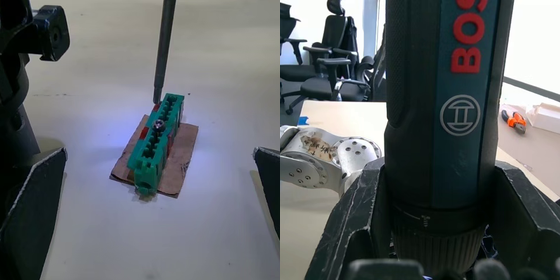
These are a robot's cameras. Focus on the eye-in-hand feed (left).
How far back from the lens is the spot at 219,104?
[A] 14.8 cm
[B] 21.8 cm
A
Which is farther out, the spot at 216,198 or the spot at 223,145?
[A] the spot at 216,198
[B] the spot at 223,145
B
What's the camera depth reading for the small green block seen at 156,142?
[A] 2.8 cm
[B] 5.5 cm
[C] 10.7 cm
C
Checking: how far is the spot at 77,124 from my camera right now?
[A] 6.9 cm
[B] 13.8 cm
B
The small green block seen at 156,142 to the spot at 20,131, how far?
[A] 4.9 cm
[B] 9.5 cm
A
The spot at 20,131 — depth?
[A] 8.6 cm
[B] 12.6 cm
A
